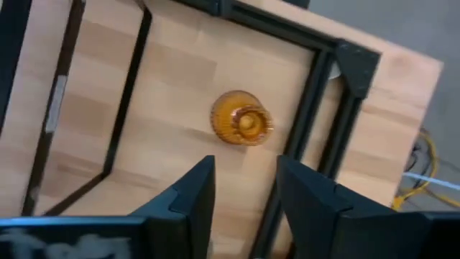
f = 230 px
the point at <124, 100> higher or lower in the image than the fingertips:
higher
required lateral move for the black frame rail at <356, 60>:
right
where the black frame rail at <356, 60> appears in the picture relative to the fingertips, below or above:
above
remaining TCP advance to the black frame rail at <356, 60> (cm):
20
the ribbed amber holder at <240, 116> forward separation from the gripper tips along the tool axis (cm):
13
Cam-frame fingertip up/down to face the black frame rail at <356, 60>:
up
